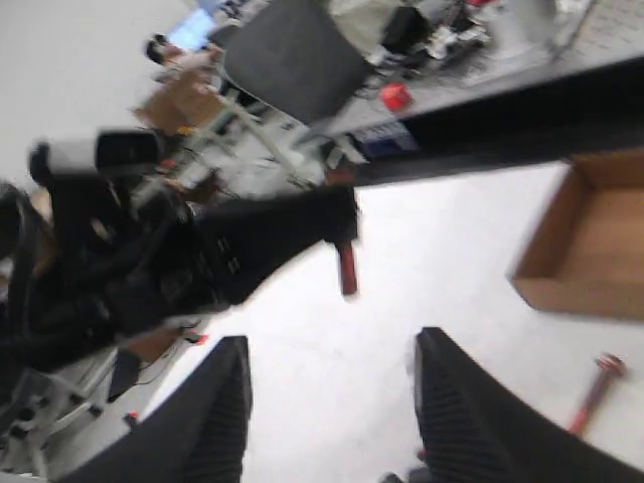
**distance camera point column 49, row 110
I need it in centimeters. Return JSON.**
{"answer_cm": 311.8}

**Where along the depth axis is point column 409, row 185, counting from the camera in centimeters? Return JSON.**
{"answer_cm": 62.9}

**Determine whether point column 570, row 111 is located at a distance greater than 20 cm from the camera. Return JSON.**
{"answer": true}

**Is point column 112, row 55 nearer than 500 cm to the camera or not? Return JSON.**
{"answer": true}

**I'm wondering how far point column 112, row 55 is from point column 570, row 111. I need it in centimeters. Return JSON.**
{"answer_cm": 315.0}

